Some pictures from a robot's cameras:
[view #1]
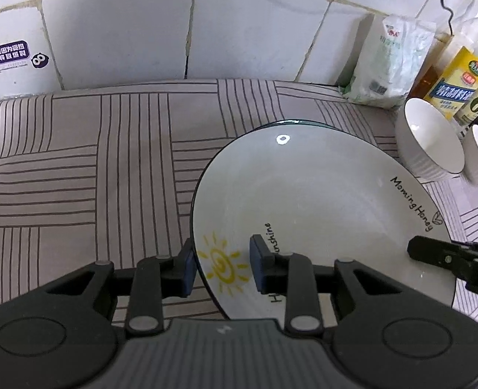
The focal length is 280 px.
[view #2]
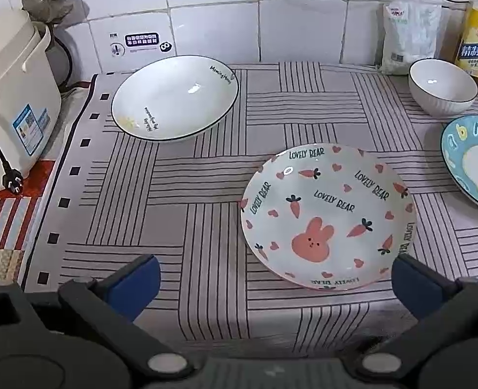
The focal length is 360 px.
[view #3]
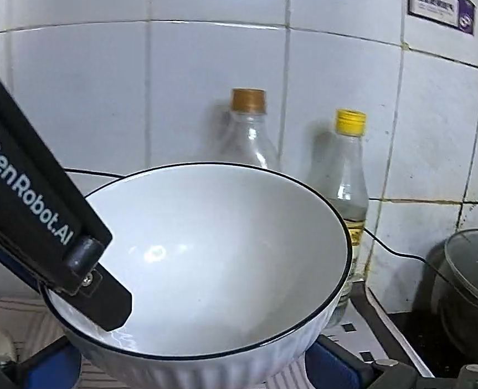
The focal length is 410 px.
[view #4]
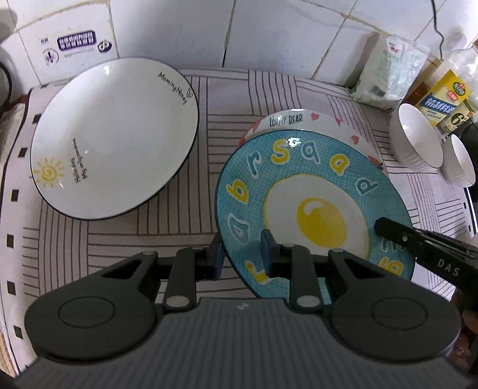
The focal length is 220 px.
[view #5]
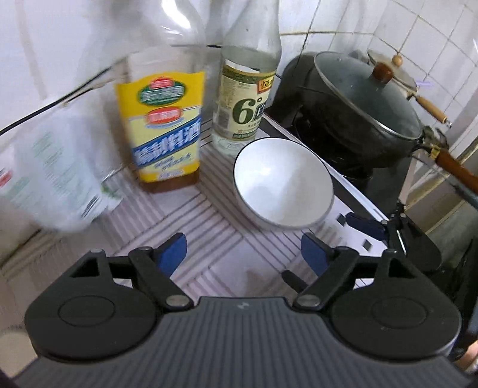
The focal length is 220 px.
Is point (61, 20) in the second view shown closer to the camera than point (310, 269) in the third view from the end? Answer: no
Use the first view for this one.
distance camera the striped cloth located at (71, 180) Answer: ~21.9 centimeters
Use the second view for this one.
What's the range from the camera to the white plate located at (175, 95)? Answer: ~58.7 centimeters
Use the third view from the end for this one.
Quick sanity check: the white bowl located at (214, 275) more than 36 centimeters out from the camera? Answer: no
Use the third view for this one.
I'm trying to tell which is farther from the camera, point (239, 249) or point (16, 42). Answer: point (16, 42)
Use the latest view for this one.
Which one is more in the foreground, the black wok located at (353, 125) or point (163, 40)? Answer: point (163, 40)
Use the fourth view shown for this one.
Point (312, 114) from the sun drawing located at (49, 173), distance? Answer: ~31.1 centimeters
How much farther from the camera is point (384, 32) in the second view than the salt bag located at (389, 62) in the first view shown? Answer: 30.4 centimeters
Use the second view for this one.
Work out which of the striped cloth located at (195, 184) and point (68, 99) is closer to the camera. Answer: the striped cloth located at (195, 184)
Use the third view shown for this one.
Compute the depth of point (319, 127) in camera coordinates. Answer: ~48.6 centimeters
